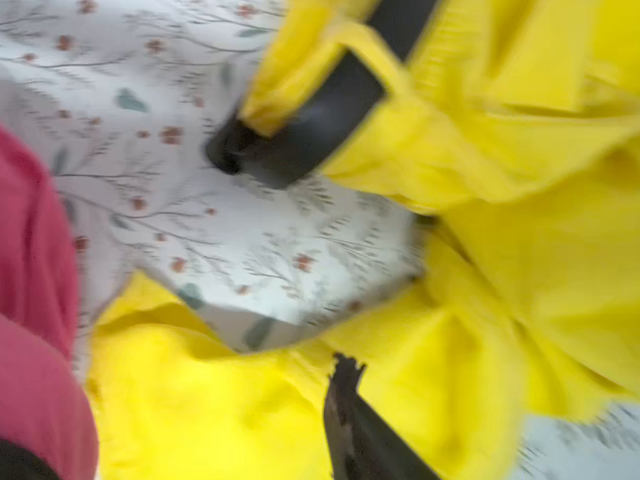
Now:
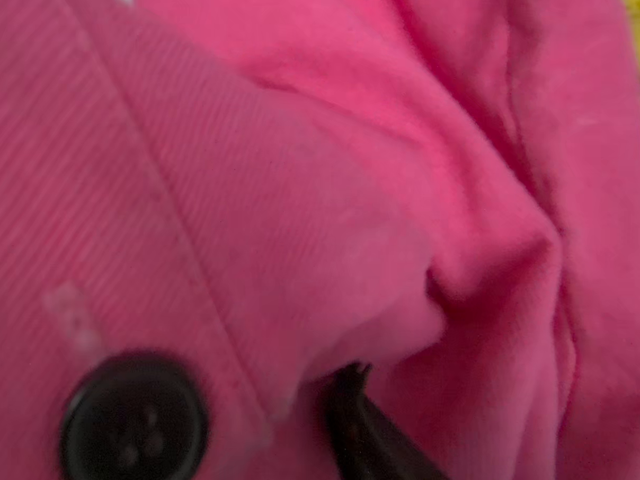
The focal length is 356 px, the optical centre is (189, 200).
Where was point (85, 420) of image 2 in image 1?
moved
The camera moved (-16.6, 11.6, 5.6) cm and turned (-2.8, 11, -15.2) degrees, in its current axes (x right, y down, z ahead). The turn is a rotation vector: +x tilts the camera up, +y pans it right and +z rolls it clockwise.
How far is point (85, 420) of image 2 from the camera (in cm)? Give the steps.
Match in image 1: it moved, so can't triangulate
Depth by eye ≈ 5.6 cm
